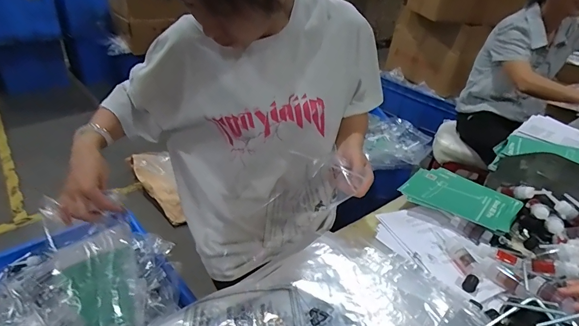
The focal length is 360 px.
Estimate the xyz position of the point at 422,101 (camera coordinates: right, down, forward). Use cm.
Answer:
(88.8, -41.0, 239.9)

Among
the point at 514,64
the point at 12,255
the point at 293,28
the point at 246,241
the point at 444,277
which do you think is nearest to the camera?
the point at 444,277

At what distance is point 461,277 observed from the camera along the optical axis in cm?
58.6

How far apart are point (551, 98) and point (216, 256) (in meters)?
1.220

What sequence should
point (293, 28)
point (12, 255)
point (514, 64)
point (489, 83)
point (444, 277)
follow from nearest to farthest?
point (444, 277) < point (293, 28) < point (12, 255) < point (514, 64) < point (489, 83)

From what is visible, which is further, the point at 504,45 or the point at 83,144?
the point at 504,45

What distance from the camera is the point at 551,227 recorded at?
67.1 cm

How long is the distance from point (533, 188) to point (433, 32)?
179.0 centimetres

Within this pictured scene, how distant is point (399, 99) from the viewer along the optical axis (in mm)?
2507

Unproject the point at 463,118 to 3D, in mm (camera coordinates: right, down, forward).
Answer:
(767, -197, 1578)

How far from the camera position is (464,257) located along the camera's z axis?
0.604 meters

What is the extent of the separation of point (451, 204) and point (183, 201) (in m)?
0.579

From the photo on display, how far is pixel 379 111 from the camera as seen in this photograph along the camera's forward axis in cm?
197.8

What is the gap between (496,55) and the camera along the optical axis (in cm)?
140.8

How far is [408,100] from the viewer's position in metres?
2.466

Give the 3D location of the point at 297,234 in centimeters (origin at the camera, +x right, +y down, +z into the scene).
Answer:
(1.4, 12.9, 64.7)

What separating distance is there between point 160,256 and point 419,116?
6.581 ft

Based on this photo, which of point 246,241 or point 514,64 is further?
point 514,64

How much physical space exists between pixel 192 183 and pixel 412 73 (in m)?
2.107

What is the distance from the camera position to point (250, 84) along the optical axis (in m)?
0.643

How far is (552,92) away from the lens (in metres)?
1.218

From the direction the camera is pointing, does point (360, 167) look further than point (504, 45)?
No

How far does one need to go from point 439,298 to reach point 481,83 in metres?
1.233
